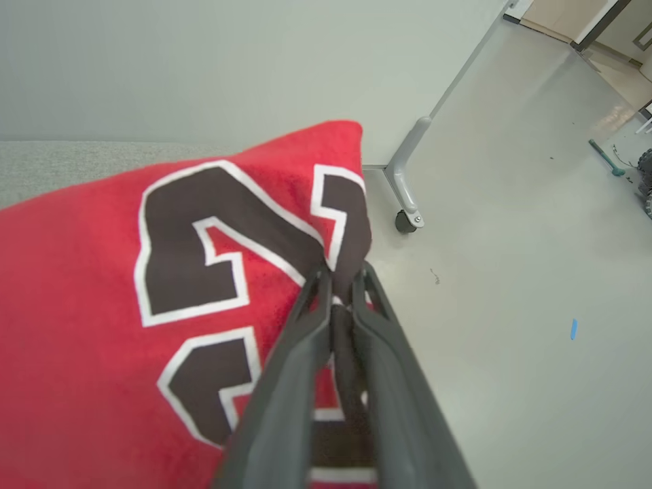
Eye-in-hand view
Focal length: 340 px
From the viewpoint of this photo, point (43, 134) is 0.51 meters away.
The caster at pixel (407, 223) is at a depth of 0.87 meters.
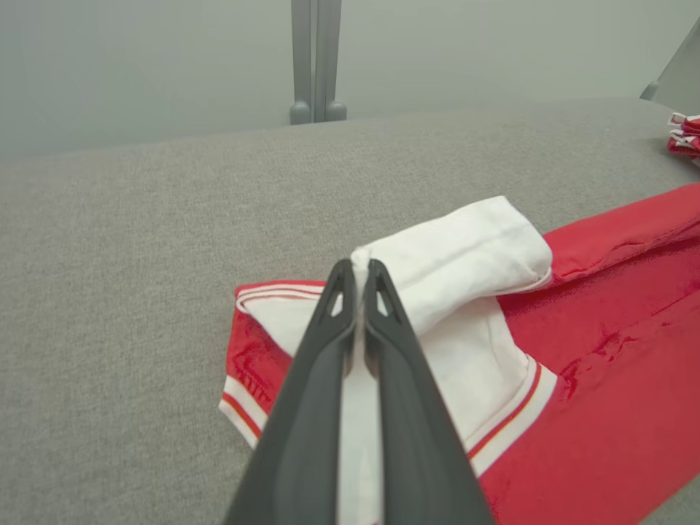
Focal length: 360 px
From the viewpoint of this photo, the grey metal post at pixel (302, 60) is 0.60 meters away.
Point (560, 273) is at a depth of 0.22 meters.
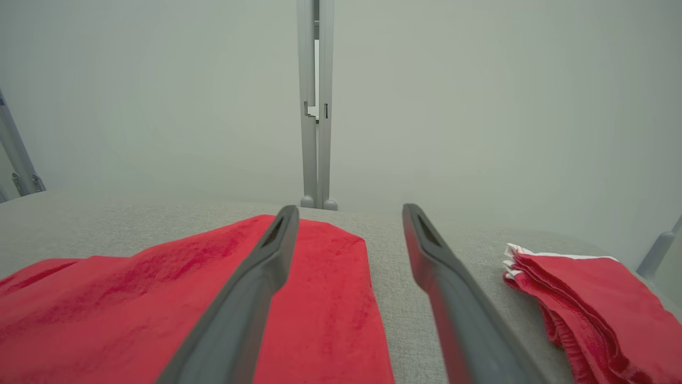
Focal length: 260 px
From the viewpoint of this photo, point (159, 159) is 0.79 meters away.
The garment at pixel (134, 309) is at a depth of 0.22 meters.
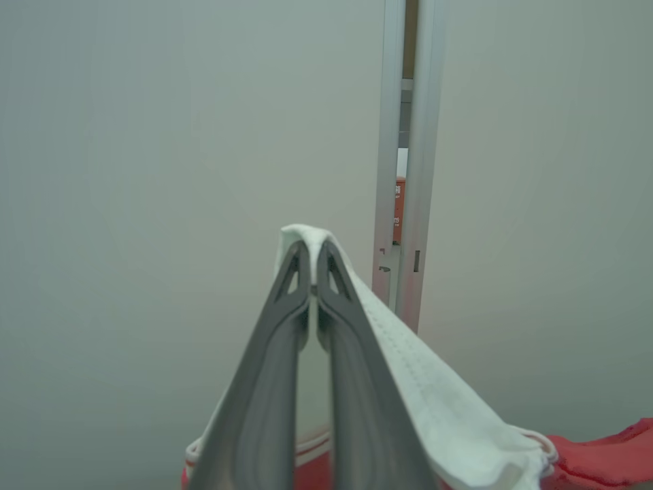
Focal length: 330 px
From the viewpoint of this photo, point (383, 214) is 0.51 meters away.
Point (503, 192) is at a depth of 0.52 meters.
